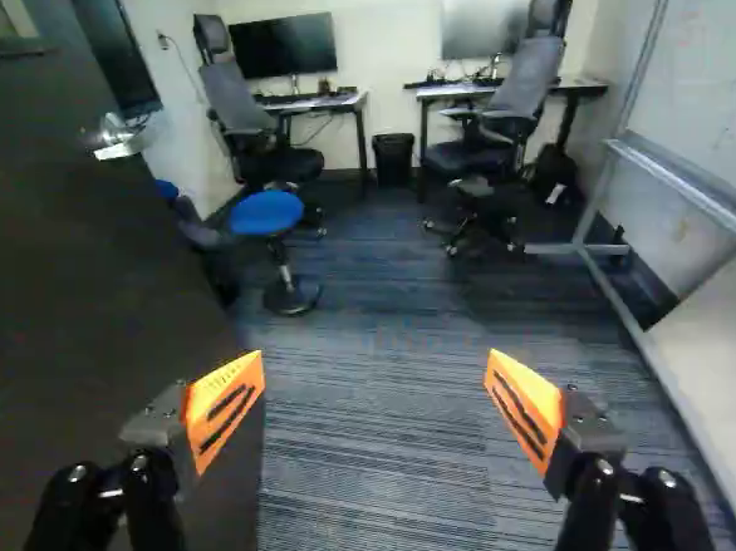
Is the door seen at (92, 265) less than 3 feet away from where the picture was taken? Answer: Yes
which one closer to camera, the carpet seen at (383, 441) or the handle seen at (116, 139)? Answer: That's the handle.
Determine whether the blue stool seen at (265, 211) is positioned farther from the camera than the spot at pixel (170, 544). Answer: Yes
